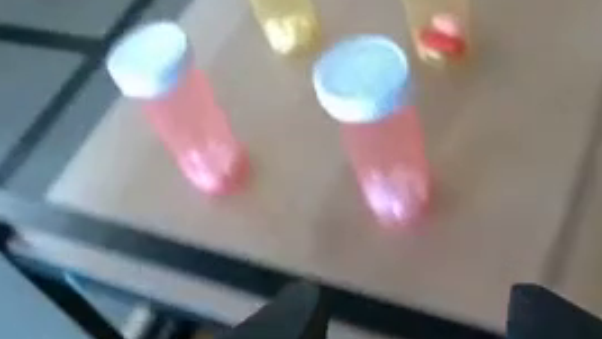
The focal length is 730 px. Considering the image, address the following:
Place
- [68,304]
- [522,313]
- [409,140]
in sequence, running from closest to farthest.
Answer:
[522,313] < [409,140] < [68,304]

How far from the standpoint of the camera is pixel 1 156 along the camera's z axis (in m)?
1.971

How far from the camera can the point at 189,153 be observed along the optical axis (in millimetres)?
260

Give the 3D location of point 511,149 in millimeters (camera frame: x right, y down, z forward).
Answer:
(72, -7, 243)

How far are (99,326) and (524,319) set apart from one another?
0.922 feet

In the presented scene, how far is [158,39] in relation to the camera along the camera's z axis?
0.236 meters

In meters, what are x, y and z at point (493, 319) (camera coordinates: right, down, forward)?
(0.056, 0.044, 0.206)

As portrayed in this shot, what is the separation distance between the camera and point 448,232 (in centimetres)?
23.0

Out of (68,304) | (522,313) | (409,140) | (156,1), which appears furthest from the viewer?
(156,1)

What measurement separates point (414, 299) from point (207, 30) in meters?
0.174

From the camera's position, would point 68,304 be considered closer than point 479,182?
No

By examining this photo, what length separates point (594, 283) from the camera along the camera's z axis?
35.8cm

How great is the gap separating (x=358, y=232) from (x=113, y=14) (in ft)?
7.034

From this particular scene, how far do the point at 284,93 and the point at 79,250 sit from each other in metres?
0.098

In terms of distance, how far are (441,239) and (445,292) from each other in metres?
0.019

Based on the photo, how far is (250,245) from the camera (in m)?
0.252

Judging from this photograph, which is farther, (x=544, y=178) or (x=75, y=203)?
(x=75, y=203)

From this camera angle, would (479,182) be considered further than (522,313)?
Yes

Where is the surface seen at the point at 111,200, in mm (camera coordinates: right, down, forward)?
(-72, 12, 288)

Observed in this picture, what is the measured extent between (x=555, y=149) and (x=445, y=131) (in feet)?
0.129

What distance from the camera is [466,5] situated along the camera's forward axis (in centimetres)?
26.8

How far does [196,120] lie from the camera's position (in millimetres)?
249

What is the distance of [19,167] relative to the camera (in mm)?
1923
